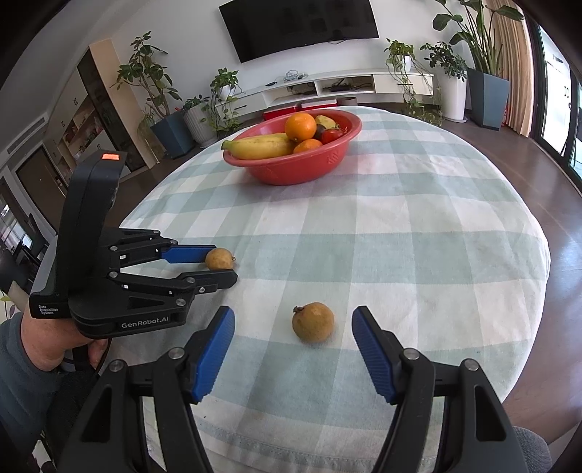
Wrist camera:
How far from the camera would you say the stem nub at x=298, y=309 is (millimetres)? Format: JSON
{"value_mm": 142}
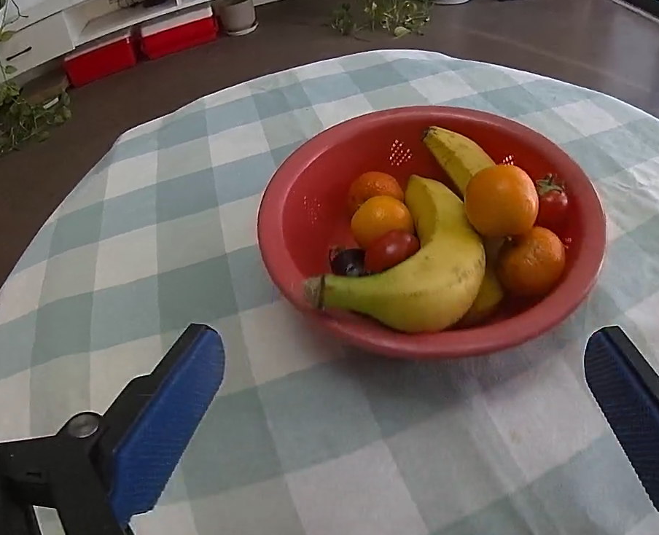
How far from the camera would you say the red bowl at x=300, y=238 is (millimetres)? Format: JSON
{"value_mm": 263}
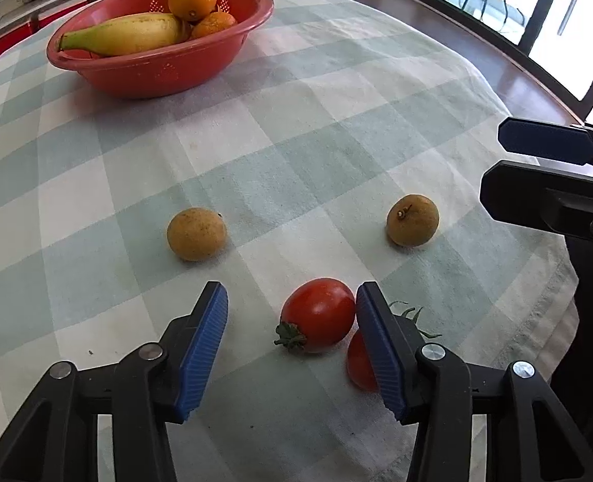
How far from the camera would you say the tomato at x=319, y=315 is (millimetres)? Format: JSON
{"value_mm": 119}
